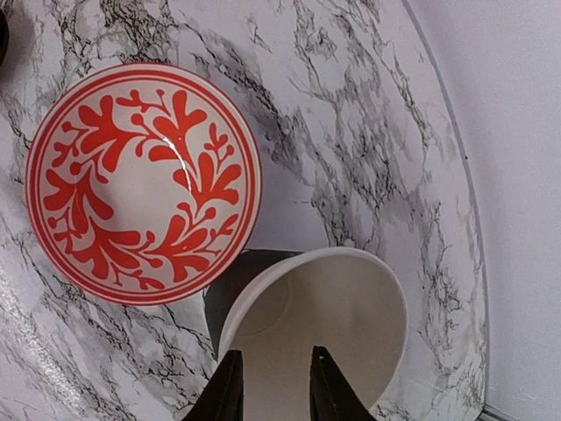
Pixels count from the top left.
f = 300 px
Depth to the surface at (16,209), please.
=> Approx. 0.145 meters
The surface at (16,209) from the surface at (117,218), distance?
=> Approx. 0.076 meters
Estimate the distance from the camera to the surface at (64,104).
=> Approx. 0.112 meters
